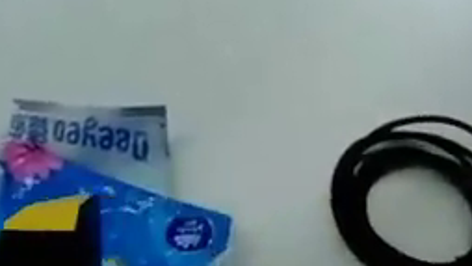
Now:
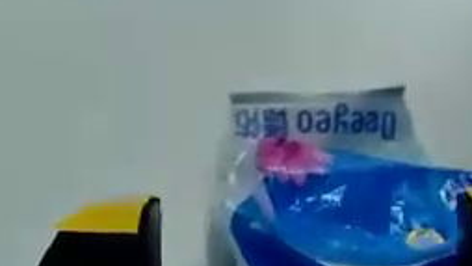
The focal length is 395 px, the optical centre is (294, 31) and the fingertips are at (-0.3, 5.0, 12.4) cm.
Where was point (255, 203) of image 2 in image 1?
out of view
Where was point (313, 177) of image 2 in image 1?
[38, 182]
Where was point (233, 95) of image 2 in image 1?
[20, 101]
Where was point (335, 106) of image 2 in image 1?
[85, 120]
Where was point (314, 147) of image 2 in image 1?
[55, 156]
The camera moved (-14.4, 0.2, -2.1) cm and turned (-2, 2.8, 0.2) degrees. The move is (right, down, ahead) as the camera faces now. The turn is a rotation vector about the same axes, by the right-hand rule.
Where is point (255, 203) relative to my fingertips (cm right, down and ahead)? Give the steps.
Match in image 1: out of view, so can't triangulate
Depth by eye ≈ 13.9 cm
Right of the camera ≈ -1.5 cm
Down from the camera ≈ 6.5 cm
From the fingertips = (right, down, depth) - fingertips = (-1.5, 6.5, 13.9) - (-0.3, 5.0, 12.4) = (-1.2, 1.5, 1.5) cm
Is that point where the fingertips would close? maybe
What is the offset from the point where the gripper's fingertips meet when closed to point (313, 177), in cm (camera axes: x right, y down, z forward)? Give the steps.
Match in image 1: (38, 182)
Lens distortion: too large to triangulate
Depth by eye ≈ 17.5 cm
Right of the camera ≈ 0.9 cm
Down from the camera ≈ 6.8 cm
From the fingertips = (right, down, depth) - fingertips = (0.9, 6.8, 17.5) - (-0.3, 5.0, 12.4) = (1.2, 1.8, 5.1) cm
Is that point where the fingertips would close? no
